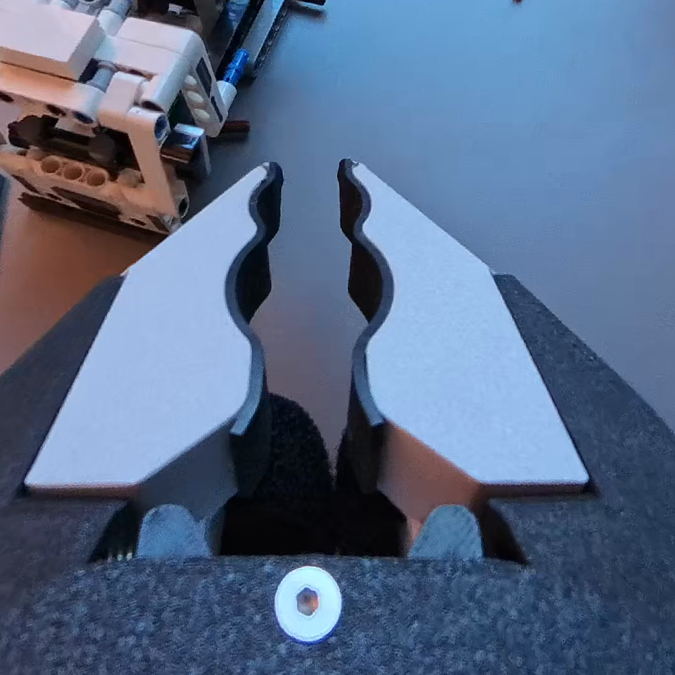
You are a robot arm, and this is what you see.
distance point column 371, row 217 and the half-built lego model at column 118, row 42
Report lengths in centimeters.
8 cm
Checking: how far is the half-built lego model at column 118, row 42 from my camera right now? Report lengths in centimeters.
13 cm
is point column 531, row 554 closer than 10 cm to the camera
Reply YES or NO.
YES
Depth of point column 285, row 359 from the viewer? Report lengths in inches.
7 in
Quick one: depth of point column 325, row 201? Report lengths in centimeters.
19 cm
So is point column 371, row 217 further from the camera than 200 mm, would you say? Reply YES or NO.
NO
